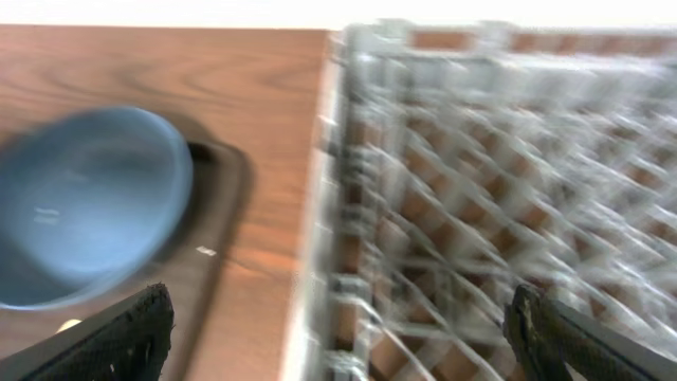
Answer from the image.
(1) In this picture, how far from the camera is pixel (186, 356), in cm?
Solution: 27.9
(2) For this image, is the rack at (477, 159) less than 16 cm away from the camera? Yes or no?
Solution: No
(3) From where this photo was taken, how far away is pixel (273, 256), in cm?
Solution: 31.9
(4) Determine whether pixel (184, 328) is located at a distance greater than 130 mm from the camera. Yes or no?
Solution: Yes
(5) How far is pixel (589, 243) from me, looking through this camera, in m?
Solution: 0.294
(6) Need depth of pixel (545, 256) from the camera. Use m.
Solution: 0.293
